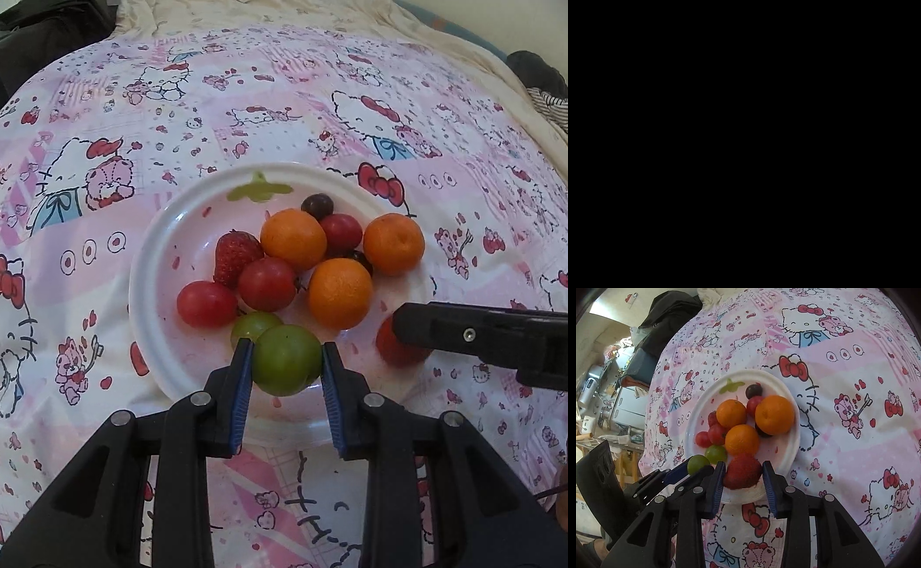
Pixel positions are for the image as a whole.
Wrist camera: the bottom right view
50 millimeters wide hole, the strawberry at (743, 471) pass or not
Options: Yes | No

Yes

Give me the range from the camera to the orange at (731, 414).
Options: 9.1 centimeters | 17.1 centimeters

17.1 centimeters

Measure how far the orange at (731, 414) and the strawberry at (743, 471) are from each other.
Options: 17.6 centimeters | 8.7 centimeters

8.7 centimeters

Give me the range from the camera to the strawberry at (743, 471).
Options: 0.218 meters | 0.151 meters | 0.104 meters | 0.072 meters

0.104 meters

